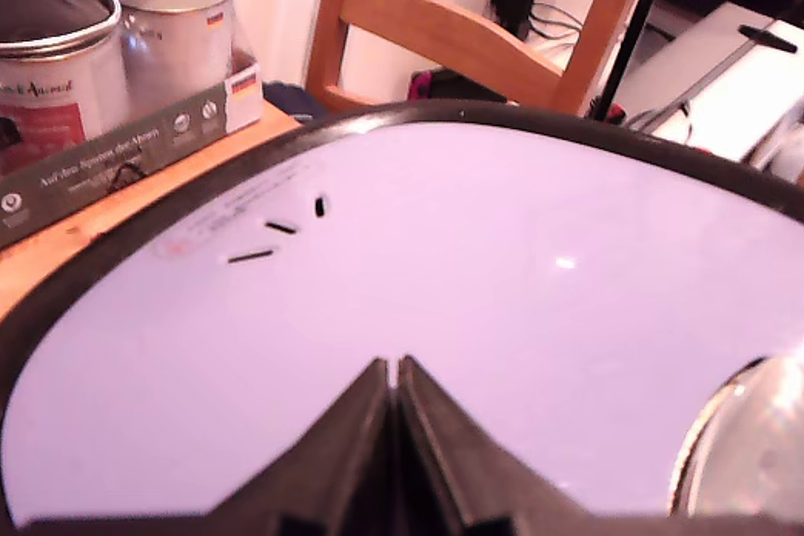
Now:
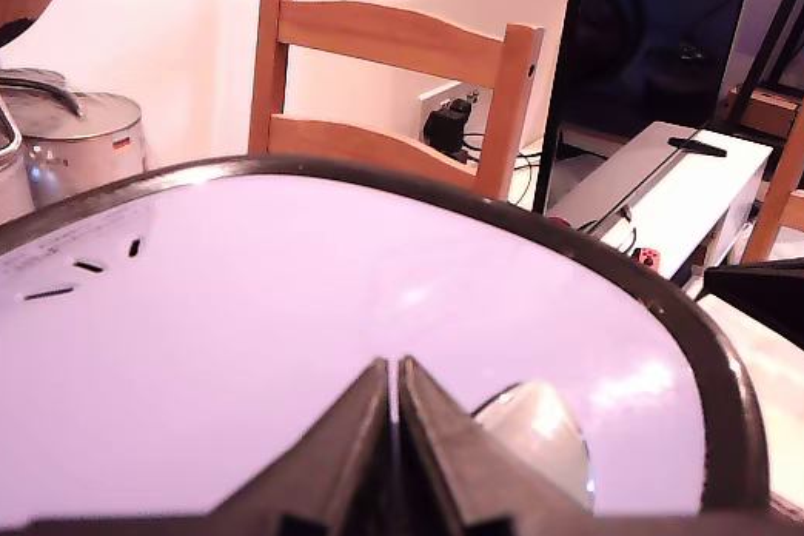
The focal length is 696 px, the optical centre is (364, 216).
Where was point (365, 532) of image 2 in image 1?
on the gripper
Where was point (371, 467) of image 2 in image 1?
on the gripper
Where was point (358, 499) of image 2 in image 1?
on the gripper
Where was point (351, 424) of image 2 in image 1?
on the gripper
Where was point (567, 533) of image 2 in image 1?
on the gripper
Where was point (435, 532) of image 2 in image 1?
on the gripper
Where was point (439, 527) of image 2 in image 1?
on the gripper
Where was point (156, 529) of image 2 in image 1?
on the gripper
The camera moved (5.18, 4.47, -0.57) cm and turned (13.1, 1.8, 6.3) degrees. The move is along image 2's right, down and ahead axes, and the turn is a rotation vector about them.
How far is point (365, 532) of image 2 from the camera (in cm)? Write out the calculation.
In image 1: it moves with the camera, so can't triangulate
Estimated depth ≈ 9.8 cm
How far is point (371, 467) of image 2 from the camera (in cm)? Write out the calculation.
In image 1: it moves with the camera, so can't triangulate
Estimated depth ≈ 10.1 cm
